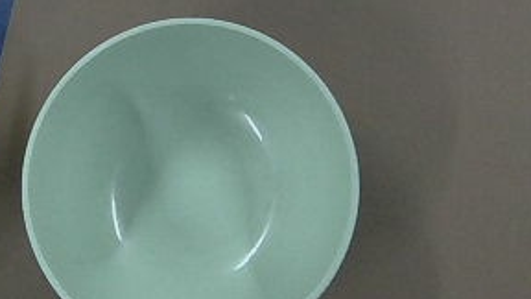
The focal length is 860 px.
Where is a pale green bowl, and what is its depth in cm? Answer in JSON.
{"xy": [194, 172], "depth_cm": 38.8}
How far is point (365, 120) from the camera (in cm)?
39.0
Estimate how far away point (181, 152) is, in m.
0.390
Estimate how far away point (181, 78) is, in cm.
37.8
